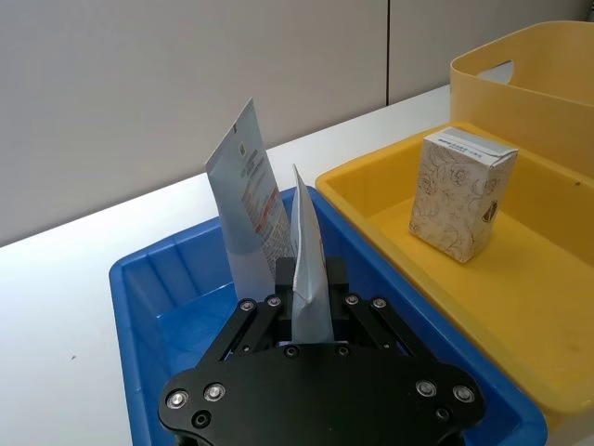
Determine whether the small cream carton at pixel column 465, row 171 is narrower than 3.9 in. Yes.
